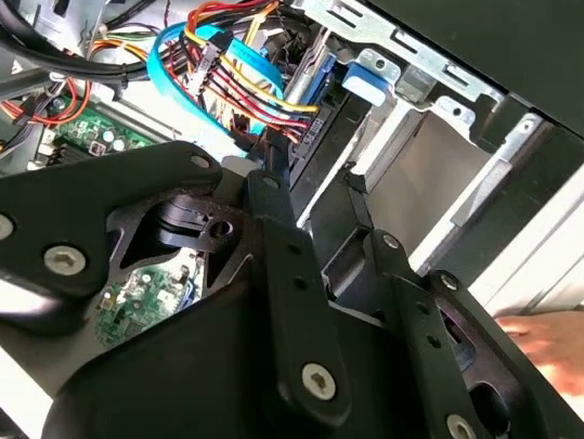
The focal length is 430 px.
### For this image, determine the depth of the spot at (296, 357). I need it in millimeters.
Seen from the camera, the spot at (296, 357) lies at a depth of 66 mm.

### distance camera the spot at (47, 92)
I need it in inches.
The spot at (47, 92) lies at roughly 11.6 in from the camera.

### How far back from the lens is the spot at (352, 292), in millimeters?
The spot at (352, 292) is at a depth of 117 mm.

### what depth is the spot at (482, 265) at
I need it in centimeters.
The distance from the camera to the spot at (482, 265) is 18.1 cm.

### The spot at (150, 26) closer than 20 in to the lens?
yep

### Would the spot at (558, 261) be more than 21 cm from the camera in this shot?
yep

